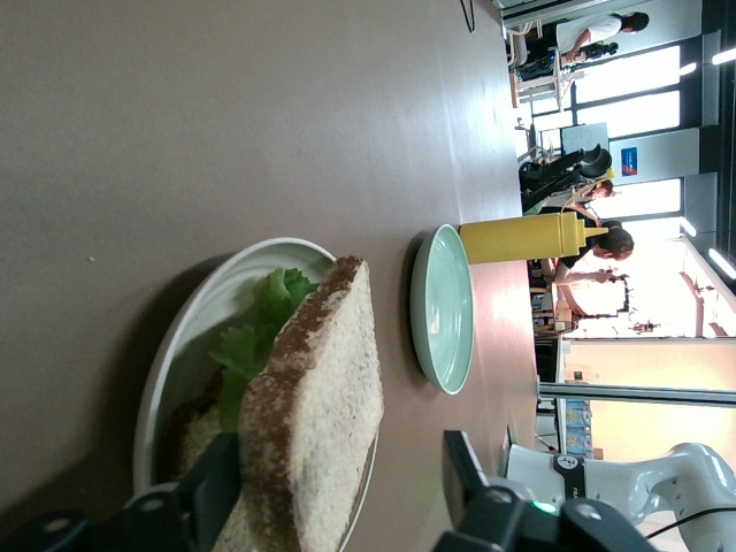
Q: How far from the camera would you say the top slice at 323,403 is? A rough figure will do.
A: Roughly 0.16 meters
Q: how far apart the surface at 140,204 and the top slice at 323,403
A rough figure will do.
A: Roughly 0.12 meters
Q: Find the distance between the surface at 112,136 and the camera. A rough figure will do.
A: Roughly 0.19 meters
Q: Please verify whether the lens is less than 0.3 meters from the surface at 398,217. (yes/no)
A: No
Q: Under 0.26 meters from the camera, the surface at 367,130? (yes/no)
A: No
